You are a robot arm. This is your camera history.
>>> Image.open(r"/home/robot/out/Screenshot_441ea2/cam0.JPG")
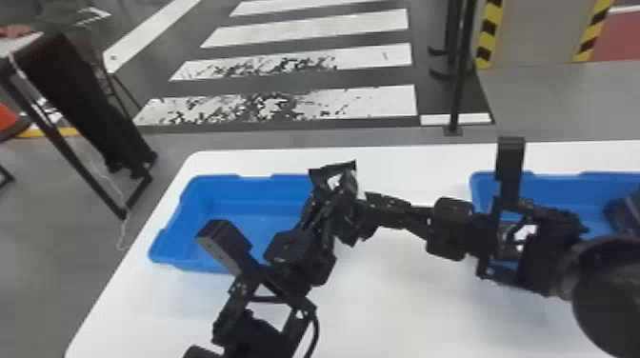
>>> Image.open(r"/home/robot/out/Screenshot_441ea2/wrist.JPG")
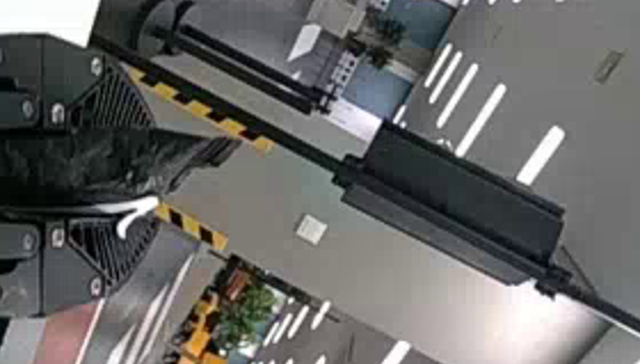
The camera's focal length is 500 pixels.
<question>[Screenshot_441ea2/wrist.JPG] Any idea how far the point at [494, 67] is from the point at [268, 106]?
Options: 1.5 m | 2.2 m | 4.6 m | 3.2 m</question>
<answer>4.6 m</answer>
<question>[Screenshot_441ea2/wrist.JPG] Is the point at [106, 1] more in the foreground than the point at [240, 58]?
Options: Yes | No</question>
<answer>Yes</answer>
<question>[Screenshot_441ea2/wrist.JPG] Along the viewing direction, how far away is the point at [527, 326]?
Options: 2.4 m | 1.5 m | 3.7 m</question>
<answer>2.4 m</answer>
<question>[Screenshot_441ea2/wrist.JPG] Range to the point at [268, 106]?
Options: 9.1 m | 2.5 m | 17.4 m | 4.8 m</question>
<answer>2.5 m</answer>
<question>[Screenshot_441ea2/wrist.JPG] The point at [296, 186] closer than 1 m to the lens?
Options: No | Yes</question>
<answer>No</answer>
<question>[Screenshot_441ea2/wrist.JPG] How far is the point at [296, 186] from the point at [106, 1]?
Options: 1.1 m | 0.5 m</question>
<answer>1.1 m</answer>
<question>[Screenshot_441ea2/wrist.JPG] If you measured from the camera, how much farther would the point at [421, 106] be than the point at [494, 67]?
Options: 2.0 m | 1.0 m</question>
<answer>2.0 m</answer>
